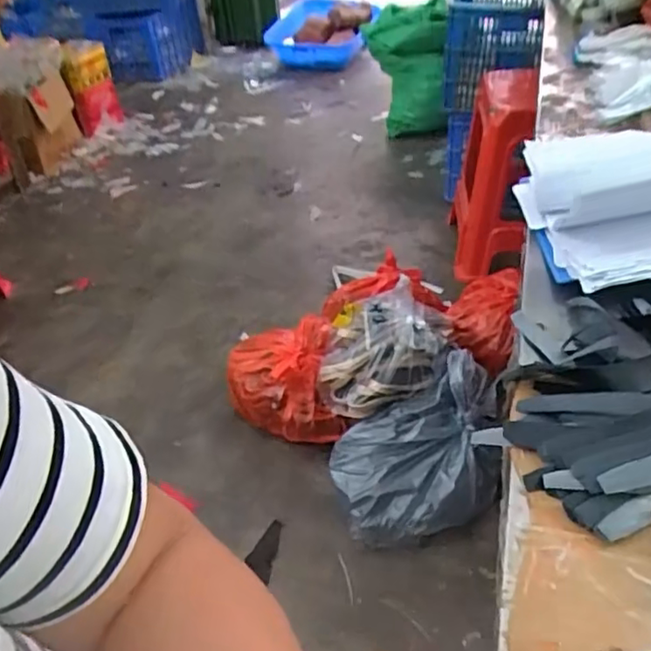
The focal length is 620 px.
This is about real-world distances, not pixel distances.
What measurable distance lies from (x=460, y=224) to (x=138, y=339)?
103.6 cm

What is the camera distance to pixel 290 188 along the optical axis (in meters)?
2.35

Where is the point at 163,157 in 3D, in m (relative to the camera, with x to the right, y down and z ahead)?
(-0.635, -0.659, 2.451)

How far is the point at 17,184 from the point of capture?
226.8 centimetres

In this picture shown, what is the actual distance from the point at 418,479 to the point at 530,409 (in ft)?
2.46

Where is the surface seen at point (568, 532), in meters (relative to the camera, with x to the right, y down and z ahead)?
(0.148, 0.127, 0.378)

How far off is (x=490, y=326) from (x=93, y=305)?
1.15 m

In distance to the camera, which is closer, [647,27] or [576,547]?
[576,547]

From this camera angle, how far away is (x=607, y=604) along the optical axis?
0.34 meters

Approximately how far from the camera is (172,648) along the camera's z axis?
0.744 ft

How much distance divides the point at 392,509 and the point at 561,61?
33.50 inches

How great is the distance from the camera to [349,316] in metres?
1.33

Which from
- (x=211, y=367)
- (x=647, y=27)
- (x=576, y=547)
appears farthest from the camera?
(x=211, y=367)

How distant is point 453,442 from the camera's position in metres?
1.18

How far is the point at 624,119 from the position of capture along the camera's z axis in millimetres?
833

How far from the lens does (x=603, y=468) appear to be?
1.279ft

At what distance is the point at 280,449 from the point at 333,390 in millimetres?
219

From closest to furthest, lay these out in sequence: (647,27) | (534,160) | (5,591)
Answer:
(5,591) < (534,160) < (647,27)

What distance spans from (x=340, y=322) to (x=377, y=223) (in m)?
0.90

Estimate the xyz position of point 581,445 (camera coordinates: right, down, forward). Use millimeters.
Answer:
(168, 78, 405)

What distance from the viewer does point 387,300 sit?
1.29 m

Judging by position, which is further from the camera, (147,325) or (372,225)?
(372,225)

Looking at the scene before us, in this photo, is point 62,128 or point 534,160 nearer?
point 534,160
